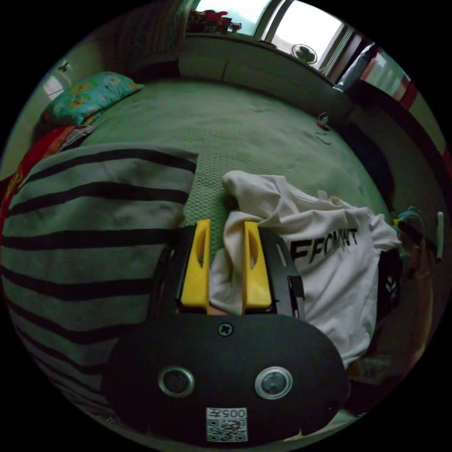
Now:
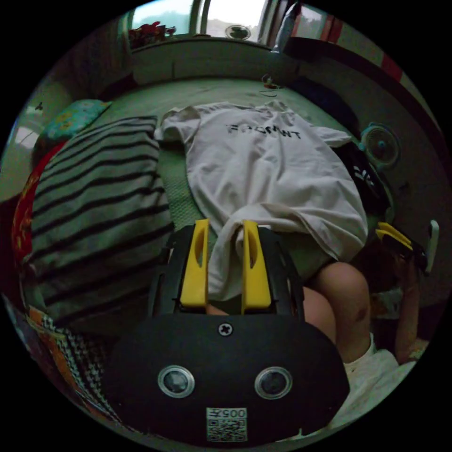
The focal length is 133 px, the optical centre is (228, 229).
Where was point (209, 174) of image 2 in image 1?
hidden
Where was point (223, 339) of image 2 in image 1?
on the gripper
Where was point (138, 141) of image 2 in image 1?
[141, 272]
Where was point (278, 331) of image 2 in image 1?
on the gripper
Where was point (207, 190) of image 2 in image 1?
hidden
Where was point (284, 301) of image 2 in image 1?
on the gripper
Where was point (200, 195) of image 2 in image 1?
hidden
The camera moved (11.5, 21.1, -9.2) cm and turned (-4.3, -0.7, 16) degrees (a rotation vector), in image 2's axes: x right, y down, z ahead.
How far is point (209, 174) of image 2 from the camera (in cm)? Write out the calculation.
Same point in image 1: hidden, so can't triangulate
Depth by eye ~ 28.0 cm
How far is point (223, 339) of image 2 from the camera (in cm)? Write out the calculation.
Same point in image 1: it moves with the camera, so can't triangulate
Depth by eye ~ 4.3 cm
